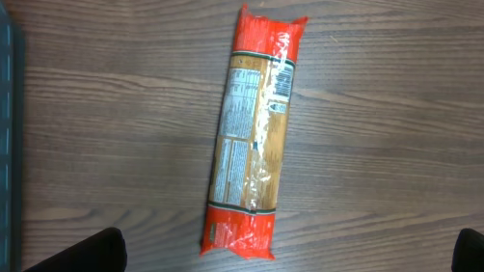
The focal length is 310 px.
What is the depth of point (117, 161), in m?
0.37
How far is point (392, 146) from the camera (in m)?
0.43
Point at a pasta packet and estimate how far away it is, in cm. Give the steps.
Position in the image: (239, 226)
Edge pixels: (237, 253), (270, 20)
Apparent span = √((270 - 237)² + (253 - 20)²) = 235 px
Real span ≈ 27.4 cm
Distance from the camera = focal length × real span / apparent span = 310 × 27.4 / 235 = 36.1 cm
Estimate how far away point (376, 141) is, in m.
0.43
